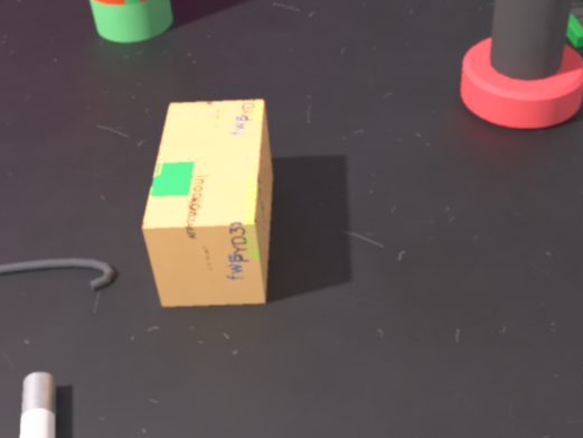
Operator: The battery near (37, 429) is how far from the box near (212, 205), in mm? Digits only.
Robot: 163
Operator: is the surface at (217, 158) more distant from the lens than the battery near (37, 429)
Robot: Yep
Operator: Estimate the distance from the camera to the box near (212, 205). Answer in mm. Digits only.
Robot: 519
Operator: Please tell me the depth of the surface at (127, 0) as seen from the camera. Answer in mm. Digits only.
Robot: 790
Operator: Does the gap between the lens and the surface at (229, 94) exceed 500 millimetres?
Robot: Yep
